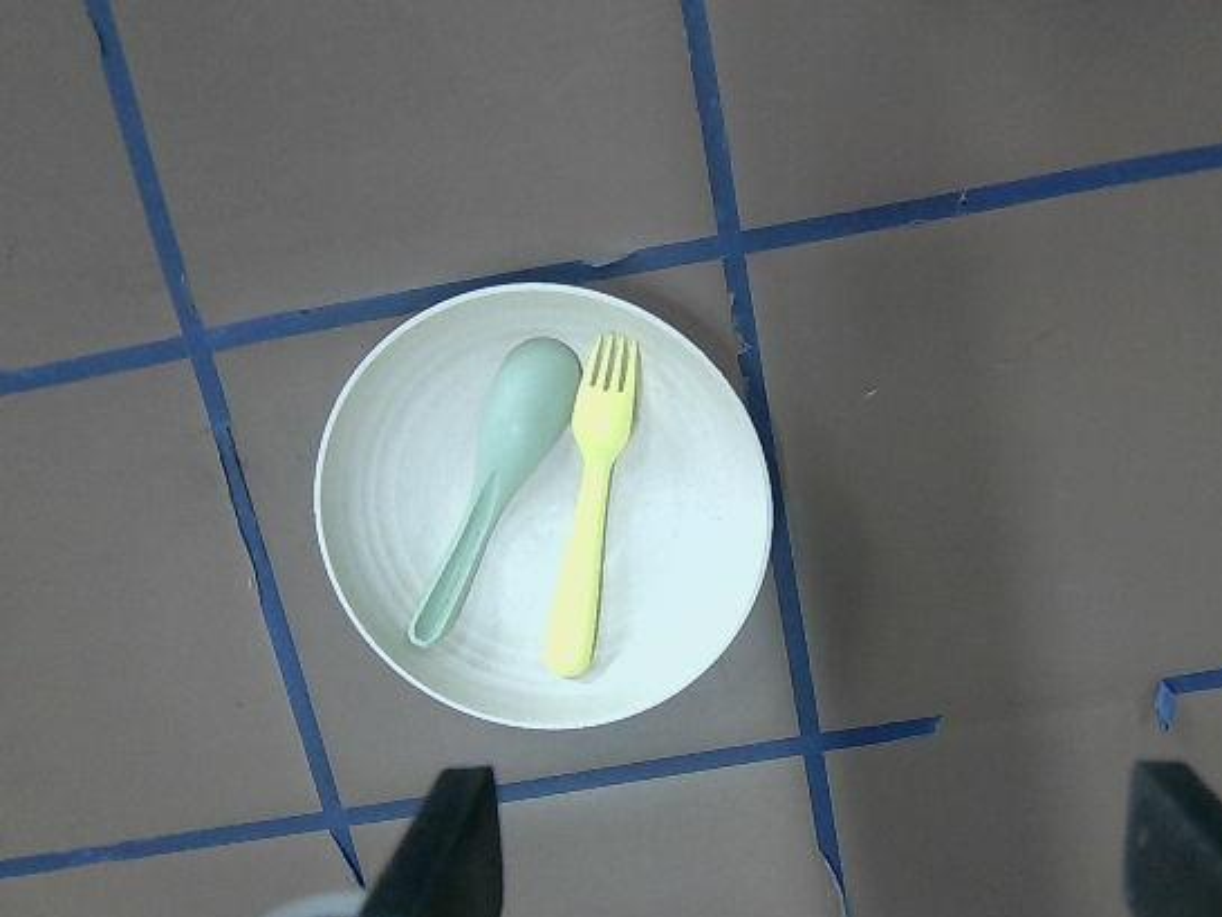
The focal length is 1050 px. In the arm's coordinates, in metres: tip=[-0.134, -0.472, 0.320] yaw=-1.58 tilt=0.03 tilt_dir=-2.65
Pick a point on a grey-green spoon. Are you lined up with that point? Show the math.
Grey-green spoon: pixel (525, 420)
Going straight down, the gripper lands at: (767, 463)
Gap right in the picture ≈ -0.104 m
Gap up in the picture ≈ 0.019 m
Picture right, in the arm's axes = (cos(yaw), sin(yaw)) = (cos(-1.58), sin(-1.58)) = (-0.009, -1.000)
Picture up, in the arm's axes = (-sin(yaw), cos(yaw)) = (1.000, -0.009)
Move = gap right × picture right + gap up × picture up = -0.104 × (-0.009, -1.000) + 0.019 × (1.000, -0.009) = (0.020, 0.104) m
Goal = tip + move = (-0.134, -0.472) + (0.020, 0.104) = (-0.114, -0.368) m
Distance to move = √(0.020² + 0.104²) = 0.106 m
Lined up (within 0.02 m)? 0.106 ≥ 0.02, so no
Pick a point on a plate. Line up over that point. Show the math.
Plate: pixel (689, 510)
Going straight down, the gripper lands at: (767, 463)
Gap right in the picture ≈ -0.035 m
Gap up in the picture ≈ -0.024 m
Picture right, in the arm's axes = (cos(yaw), sin(yaw)) = (cos(-1.58), sin(-1.58)) = (-0.009, -1.000)
Picture up, in the arm's axes = (-sin(yaw), cos(yaw)) = (1.000, -0.009)
Move = gap right × picture right + gap up × picture up = -0.035 × (-0.009, -1.000) + (-0.024) × (1.000, -0.009) = (-0.024, 0.035) m
Goal = tip + move = (-0.134, -0.472) + (-0.024, 0.035) = (-0.158, -0.437) m
Distance to move = √((-0.024)² + 0.035²) = 0.042 m
Already lined up (within 0.02 m)? 0.042 ≥ 0.02, so no
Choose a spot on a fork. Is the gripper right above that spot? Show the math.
Fork: pixel (611, 382)
Going straight down, the gripper lands at: (767, 463)
Gap right in the picture ≈ -0.066 m
Gap up in the picture ≈ 0.035 m
Picture right, in the arm's axes = (cos(yaw), sin(yaw)) = (cos(-1.58), sin(-1.58)) = (-0.009, -1.000)
Picture up, in the arm's axes = (-sin(yaw), cos(yaw)) = (1.000, -0.009)
Move = gap right × picture right + gap up × picture up = -0.066 × (-0.009, -1.000) + 0.035 × (1.000, -0.009) = (0.036, 0.066) m
Goal = tip + move = (-0.134, -0.472) + (0.036, 0.066) = (-0.098, -0.406) m
Distance to move = √(0.036² + 0.066²) = 0.075 m
Lined up (within 0.02 m)? 0.075 ≥ 0.02, so no
